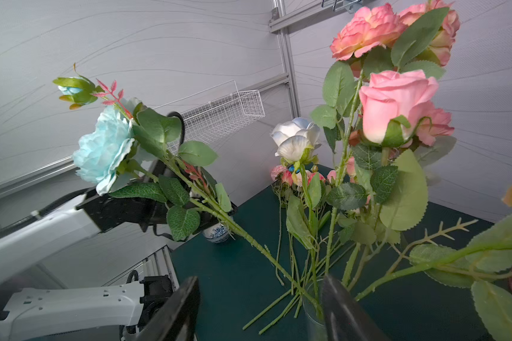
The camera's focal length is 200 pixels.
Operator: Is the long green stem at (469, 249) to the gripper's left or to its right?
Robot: right
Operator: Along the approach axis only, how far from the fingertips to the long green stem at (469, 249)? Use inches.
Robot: ~1.7 inches
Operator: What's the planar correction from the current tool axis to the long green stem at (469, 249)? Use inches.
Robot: right 5.9 inches, then down 0.8 inches
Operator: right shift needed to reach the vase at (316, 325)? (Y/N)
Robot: Y
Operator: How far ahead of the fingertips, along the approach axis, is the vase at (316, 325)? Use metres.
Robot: ~0.091 metres
